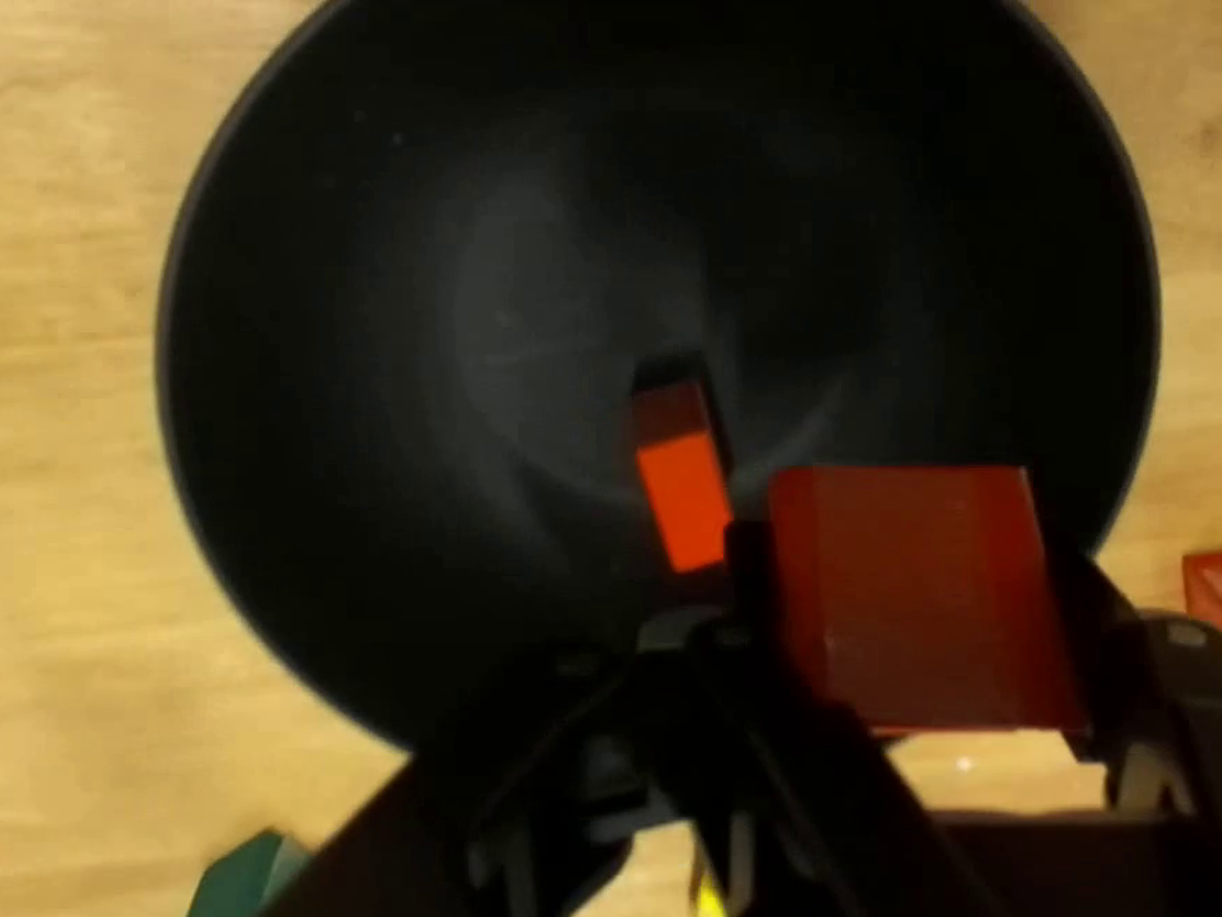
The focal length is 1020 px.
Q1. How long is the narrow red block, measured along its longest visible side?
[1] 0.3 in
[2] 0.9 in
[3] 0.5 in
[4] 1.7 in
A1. 4

